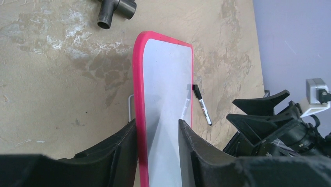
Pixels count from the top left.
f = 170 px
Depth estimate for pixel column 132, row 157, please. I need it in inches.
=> Approximately 4.4 in.
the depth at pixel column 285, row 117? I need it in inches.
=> Approximately 12.0 in.
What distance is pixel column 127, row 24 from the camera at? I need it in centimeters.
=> Approximately 30.0 cm.
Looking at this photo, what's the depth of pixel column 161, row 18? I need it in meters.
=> Approximately 0.342 m.
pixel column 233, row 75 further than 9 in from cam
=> Yes.
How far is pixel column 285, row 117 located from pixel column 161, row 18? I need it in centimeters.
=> Approximately 30.7 cm.
